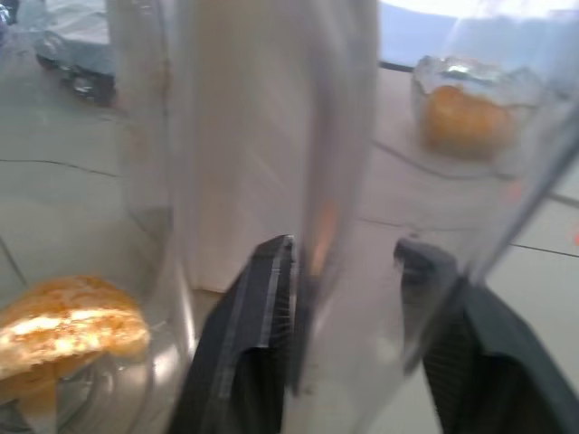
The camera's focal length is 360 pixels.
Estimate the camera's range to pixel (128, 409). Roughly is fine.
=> Pixel (128, 409) appears at a camera distance of 14 centimetres.
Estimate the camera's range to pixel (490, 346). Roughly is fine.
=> Pixel (490, 346) appears at a camera distance of 6 centimetres.
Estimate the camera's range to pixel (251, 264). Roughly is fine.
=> Pixel (251, 264) appears at a camera distance of 8 centimetres.
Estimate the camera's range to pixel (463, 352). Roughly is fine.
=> Pixel (463, 352) appears at a camera distance of 7 centimetres.
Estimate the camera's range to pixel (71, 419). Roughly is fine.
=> Pixel (71, 419) appears at a camera distance of 12 centimetres.
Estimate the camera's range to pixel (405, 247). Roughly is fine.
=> Pixel (405, 247) appears at a camera distance of 8 centimetres.
